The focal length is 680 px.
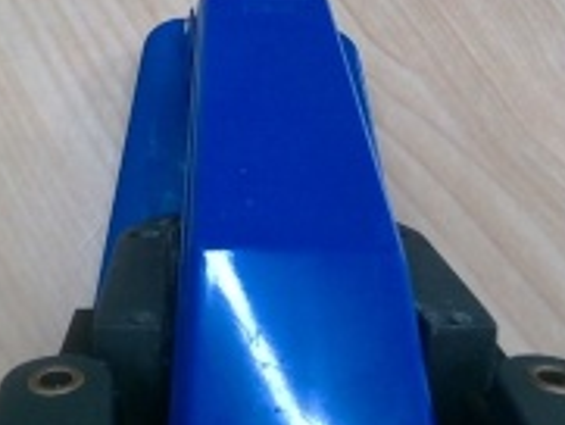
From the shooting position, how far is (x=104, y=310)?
0.076 metres

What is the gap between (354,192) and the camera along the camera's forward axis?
0.088 metres

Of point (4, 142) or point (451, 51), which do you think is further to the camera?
point (451, 51)

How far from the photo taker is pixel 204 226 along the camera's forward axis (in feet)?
0.267

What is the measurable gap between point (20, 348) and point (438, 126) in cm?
10.6

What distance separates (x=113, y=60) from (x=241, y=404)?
111 mm

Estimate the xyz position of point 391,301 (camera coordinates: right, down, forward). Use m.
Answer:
(0.012, 0.010, 0.078)

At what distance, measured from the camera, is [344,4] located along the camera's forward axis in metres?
0.182

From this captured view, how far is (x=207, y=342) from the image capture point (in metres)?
0.072

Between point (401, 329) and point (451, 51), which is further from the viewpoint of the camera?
point (451, 51)

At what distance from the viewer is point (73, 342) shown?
8.0cm

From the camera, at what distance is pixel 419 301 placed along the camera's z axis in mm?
82

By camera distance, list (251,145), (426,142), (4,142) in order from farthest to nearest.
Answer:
(426,142) → (4,142) → (251,145)

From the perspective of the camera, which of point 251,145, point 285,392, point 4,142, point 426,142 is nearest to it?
point 285,392

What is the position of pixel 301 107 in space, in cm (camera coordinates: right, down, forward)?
(0.2, -1.5, 10.1)

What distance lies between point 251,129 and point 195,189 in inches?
0.57

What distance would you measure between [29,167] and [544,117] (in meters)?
0.122

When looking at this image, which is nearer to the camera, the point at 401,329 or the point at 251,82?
the point at 401,329

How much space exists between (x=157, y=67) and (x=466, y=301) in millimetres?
91

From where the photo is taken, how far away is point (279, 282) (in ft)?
0.253

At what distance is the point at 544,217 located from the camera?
0.510 feet

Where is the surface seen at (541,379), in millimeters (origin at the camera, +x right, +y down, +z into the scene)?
(28, 18, 76)

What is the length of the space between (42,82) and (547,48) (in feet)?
0.423
